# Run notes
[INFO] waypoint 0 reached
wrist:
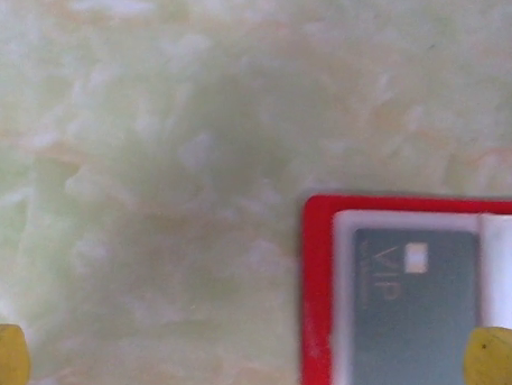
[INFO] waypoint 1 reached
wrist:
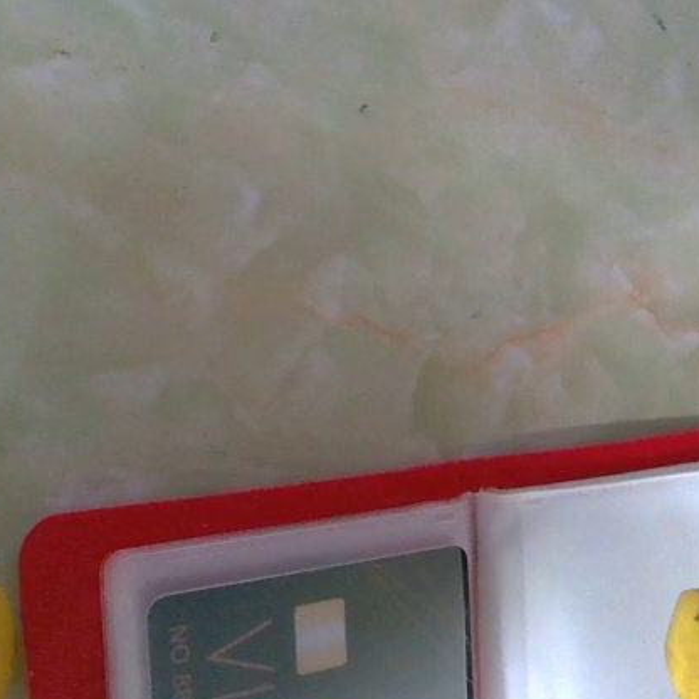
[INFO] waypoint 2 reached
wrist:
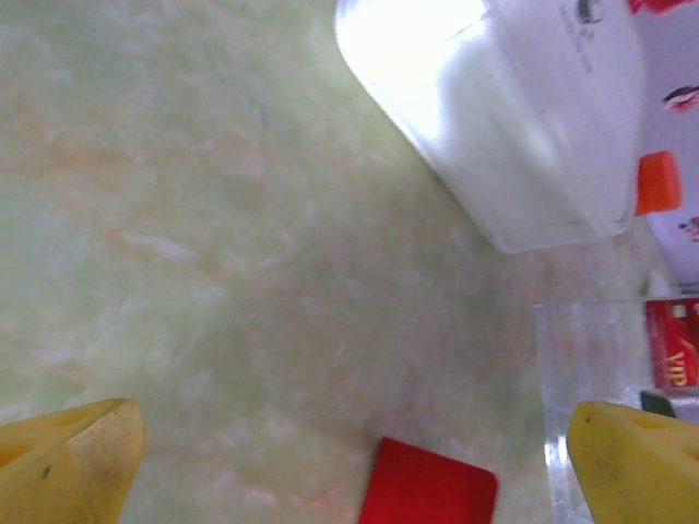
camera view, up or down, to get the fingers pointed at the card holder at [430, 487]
Down.
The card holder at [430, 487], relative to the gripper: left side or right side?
Right.
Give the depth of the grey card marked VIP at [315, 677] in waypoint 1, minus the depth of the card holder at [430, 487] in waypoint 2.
-0.127 metres.
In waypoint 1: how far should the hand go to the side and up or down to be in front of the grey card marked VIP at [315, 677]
0.004 metres left, 0.025 metres down.
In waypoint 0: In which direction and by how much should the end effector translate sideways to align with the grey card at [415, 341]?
0.065 metres right.
